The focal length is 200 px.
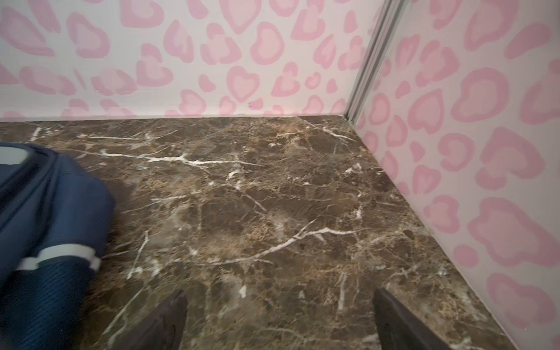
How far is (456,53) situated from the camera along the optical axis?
316mm

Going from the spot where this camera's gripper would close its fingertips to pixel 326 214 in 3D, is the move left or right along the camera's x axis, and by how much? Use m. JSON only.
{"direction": "right", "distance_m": 0.078}

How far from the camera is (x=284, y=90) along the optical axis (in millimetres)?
476

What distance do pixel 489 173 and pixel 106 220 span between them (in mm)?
510

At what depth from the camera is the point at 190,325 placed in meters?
0.199

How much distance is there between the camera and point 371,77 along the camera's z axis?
0.473m

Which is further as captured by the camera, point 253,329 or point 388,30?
point 388,30

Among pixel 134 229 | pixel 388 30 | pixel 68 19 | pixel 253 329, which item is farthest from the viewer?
pixel 388 30

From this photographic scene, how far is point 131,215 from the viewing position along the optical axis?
269 millimetres

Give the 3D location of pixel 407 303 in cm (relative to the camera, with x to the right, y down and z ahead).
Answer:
(15.7, 14.6, 23.8)

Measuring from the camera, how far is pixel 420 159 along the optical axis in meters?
0.385

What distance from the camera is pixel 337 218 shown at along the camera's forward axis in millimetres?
306

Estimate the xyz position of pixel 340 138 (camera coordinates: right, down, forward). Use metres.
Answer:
(0.142, -0.079, 0.448)

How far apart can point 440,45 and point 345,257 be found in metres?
0.373

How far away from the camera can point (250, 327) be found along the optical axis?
0.670 ft

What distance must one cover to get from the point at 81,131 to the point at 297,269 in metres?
0.445

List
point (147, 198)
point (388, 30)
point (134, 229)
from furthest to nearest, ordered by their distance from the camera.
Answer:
1. point (388, 30)
2. point (147, 198)
3. point (134, 229)

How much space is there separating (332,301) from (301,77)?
425mm

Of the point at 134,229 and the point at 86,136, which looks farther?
the point at 86,136

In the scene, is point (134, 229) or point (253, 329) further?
point (134, 229)

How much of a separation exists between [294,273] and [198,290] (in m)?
0.113

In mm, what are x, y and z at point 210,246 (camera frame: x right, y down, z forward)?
(-87, 86, 254)

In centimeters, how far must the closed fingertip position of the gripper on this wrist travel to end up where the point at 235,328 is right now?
15.1

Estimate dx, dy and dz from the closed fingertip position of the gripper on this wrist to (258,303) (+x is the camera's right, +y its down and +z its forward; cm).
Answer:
(-2.0, 8.3, 12.5)

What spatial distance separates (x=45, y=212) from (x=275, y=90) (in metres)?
0.421

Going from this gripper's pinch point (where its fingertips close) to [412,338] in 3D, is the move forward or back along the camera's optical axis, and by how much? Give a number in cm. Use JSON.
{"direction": "back", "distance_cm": 3.0}

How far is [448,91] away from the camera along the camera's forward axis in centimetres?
33.1
